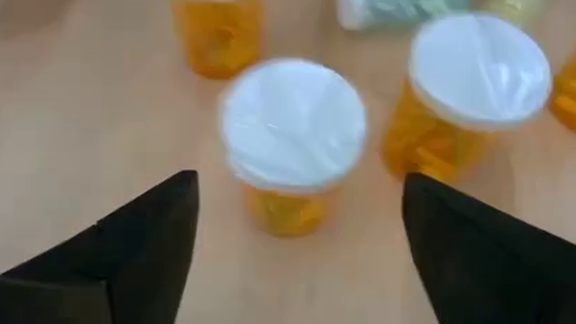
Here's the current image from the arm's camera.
1. Find the true width of the round white cap at (481, 79). (Unit: cm)
4.8
